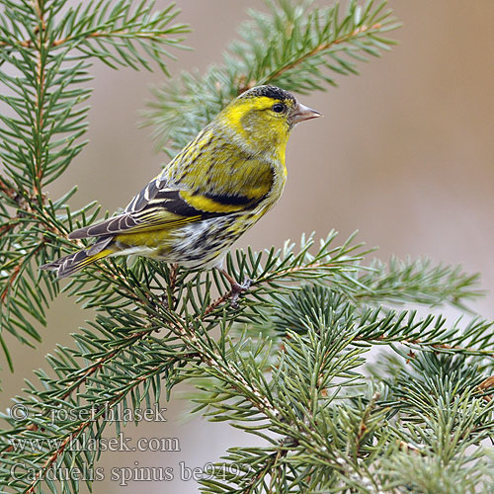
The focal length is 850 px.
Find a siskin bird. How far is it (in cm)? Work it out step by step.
Location: (204, 189)
Endpoints: (59, 276), (308, 108)
Span in pixels = sqrt((308 - 59)**2 + (276 - 108)**2) = 300 px
Actual span ~ 11.5 cm
Depth = focal length * actual span / span in pixels = 850 * 11.5 / 300 = 32.6 cm
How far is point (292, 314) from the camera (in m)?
0.26
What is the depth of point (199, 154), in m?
0.33
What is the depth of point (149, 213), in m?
0.31
